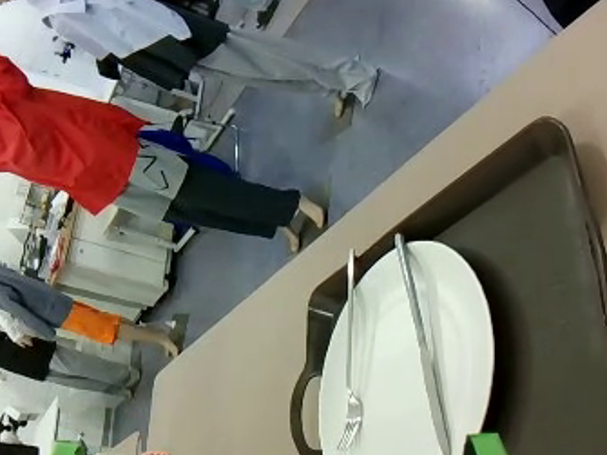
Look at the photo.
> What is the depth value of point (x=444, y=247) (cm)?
56.8 cm
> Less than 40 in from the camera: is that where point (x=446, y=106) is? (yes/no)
no
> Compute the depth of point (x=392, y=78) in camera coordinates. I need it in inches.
98.7 in
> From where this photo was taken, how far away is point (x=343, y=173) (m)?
2.655 m
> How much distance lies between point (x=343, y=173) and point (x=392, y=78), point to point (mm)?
431 mm
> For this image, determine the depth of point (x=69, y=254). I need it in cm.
475.7 cm
